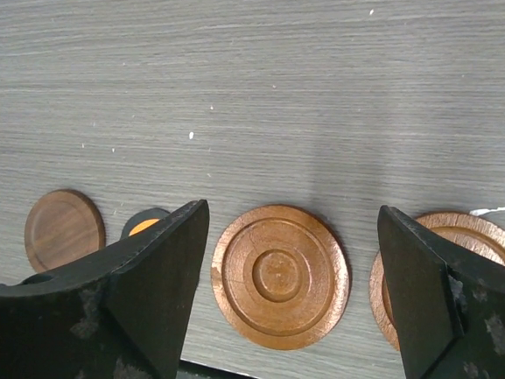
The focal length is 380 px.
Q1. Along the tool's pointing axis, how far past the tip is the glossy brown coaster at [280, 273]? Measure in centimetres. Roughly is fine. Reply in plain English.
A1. Still 4 cm.

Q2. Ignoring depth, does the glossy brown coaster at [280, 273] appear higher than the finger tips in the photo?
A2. No.

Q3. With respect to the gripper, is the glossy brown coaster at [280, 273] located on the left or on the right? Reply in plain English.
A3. Hmm, left.

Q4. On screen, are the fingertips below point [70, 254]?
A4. No.

